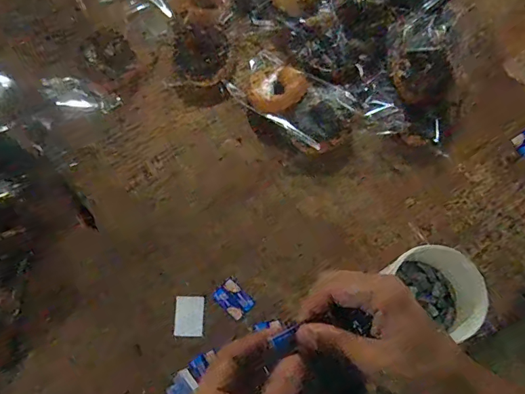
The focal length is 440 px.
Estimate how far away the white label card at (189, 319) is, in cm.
58.6
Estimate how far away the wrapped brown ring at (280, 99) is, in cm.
64.0
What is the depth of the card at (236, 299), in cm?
59.1
